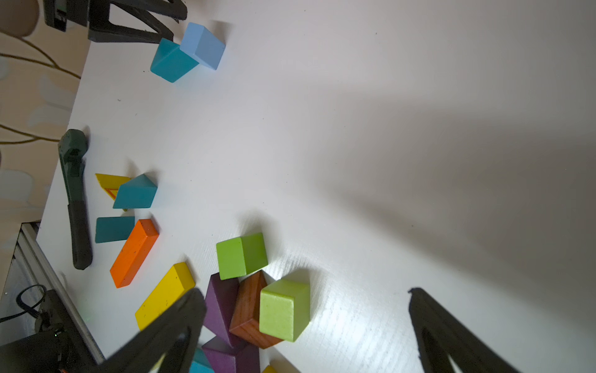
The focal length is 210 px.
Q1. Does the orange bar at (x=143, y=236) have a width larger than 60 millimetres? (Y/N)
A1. N

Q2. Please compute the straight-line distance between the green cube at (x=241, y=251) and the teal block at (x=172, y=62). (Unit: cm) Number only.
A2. 22.5

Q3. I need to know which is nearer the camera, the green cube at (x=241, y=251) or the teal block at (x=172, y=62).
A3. green cube

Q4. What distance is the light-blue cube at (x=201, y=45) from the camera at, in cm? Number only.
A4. 22.0

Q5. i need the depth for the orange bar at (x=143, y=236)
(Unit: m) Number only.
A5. 0.251

